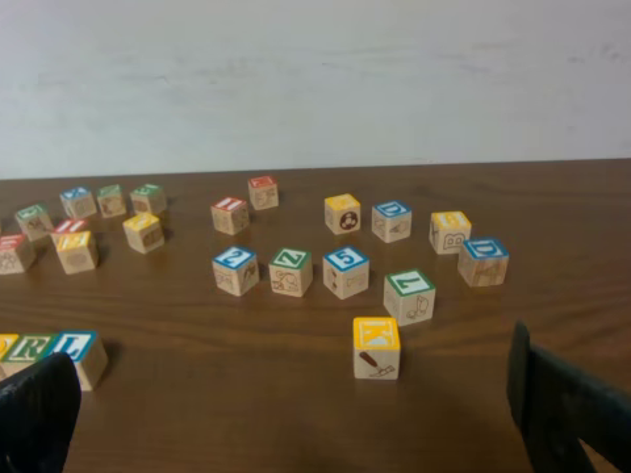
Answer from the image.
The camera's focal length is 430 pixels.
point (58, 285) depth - 40.9 cm
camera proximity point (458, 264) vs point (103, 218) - Point (458, 264)
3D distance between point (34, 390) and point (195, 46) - 54.3 cm
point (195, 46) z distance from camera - 53.4 cm
